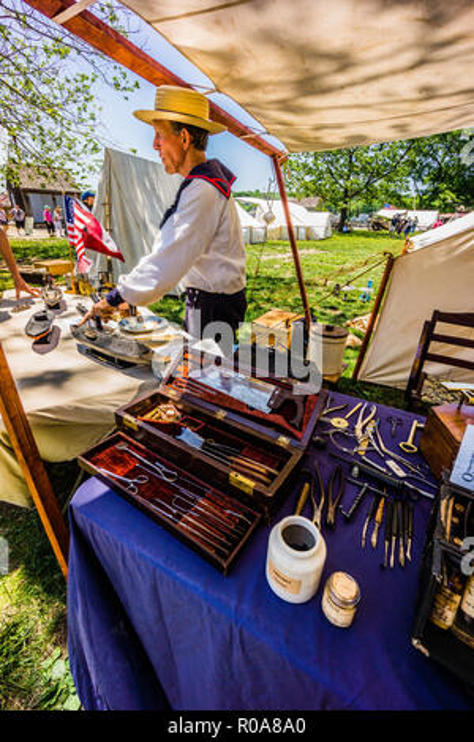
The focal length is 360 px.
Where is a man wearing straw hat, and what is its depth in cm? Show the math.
Location: (188, 221)
Endpoints: (185, 89), (195, 335)
Apparent span = √((195 - 185)² + (335 - 89)²) = 246 px
Real span ≈ 90.0 cm
Distance = focal length × real span / apparent span = 360 × 90.0 / 246 = 131.7 cm
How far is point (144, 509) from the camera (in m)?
0.853
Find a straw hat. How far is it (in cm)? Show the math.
Location: (180, 108)
Endpoints: (135, 111), (225, 127)
Apparent span = √((225 - 135)² + (127 - 111)²) = 91 px
Real span ≈ 33.4 cm
Distance = focal length × real span / apparent span = 360 × 33.4 / 91 = 132.1 cm
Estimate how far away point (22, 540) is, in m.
1.446
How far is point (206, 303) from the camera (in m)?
1.608
